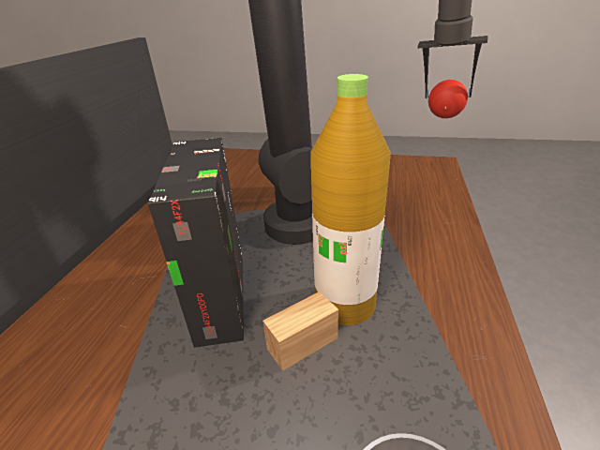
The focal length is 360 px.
[request] What is the Euclidean distance between the block at (301, 330) and the bottle at (349, 202) (millimetres)? Leave out the unit.
[reply] 160
[request] Work out how far the box at (201, 240) is from the camera's viewpoint. (Unit: millimetres) Leave out the unit.
[reply] 383
[request] How far is the block at (301, 330) from where the picture was taken (millimetres)? Leave out the unit.
[reply] 422
[request] From this vantage point, how far off is the bottle at (349, 202) (millimetres)? Leave out the unit.
[reply] 386
[request] I want to know how far the spot at pixel (346, 180) is from the camera. (Unit: millimetres) Leave out the unit.
[reply] 371
[request] Which is at a greater distance from the camera, the spot at pixel (43, 135) or the spot at pixel (322, 208)?
[reply] spot at pixel (43, 135)
[request] What depth would a depth sensor at the camera report for the spot at pixel (236, 301) (millimetres)? Leave out the unit.
[reply] 446
